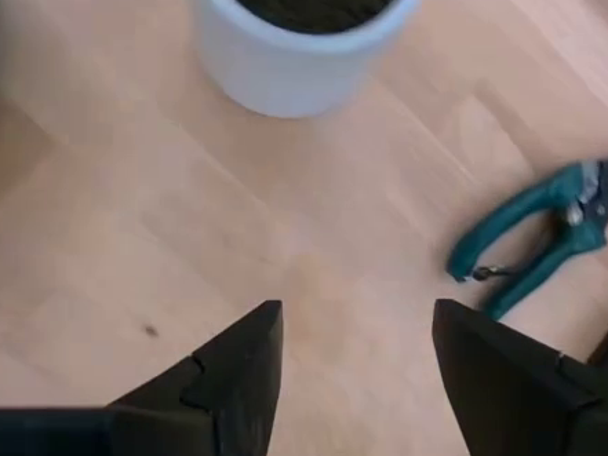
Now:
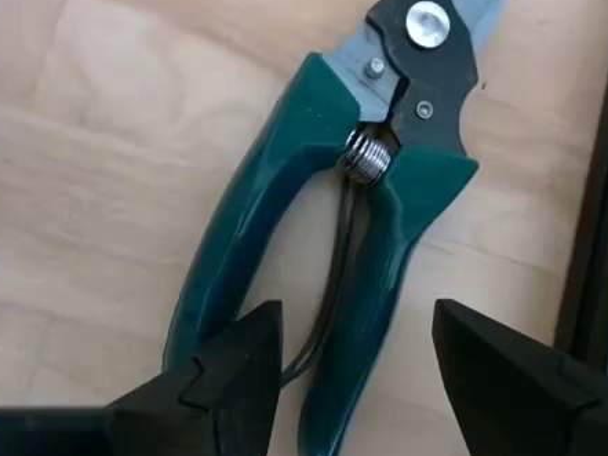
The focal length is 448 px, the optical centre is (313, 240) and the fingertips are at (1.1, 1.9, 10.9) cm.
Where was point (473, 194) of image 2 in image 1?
[591, 260]
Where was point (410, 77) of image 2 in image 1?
[599, 196]
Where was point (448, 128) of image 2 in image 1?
[602, 224]
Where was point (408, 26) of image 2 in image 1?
out of view
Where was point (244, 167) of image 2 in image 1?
[507, 201]
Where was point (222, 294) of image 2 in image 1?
[476, 249]
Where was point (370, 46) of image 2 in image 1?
[595, 171]
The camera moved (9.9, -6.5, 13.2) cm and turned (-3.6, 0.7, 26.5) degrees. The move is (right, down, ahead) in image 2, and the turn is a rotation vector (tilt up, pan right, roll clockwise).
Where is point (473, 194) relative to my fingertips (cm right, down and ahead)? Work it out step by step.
Match in image 1: (591, 260)
Lens distortion: small
Corrected for the turn = (591, 260) rotated by (3.6, -0.7, -26.5) degrees = (559, 108)
Disparity in x = 559 - 473 = 86 px
Pixels from centre = 559 - 313 = 246 px
Depth = (focal length × move right - pixels from centre × move ahead) / disparity = (448 × 9.9 - 246 × 13.2) / 86 = (4435.2 - 3247.2) / 86 = 1188 / 86 = 13.8 cm
Right of the camera = (x - centre x) × depth / focal length = (473 - 313) × 13.8 / 448 = 4.9 cm
Down from the camera = (y - centre y) × depth / focal length = (194 - 240) × 13.8 / 448 = -1.4 cm
From the fingertips = (right, down, depth) - fingertips = (4.9, -1.4, 13.8) - (1.1, 1.9, 10.9) = (3.8, -3.3, 2.9) cm
Between the fingers? no
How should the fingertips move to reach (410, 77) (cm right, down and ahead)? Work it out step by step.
Match in image 1: (599, 196)
Lens distortion: small
Corrected for the turn = (599, 196) rotated by (3.6, -0.7, -26.5) degrees = (540, 45)
Disparity in x = 540 - 410 = 130 px
Pixels from centre = 540 - 313 = 227 px
Depth = (focal length × move right - pixels from centre × move ahead) / disparity = (448 × 9.9 - 227 × 13.2) / 130 = (4435.2 - 2996.4) / 130 = 1438.8 / 130 = 11.1 cm
Right of the camera = (x - centre x) × depth / focal length = (410 - 313) × 11.1 / 448 = 2.4 cm
Down from the camera = (y - centre y) × depth / focal length = (77 - 240) × 11.1 / 448 = -4.0 cm
From the fingertips = (right, down, depth) - fingertips = (2.4, -4.0, 11.1) - (1.1, 1.9, 10.9) = (1.3, -5.9, 0.2) cm
Between the fingers? no
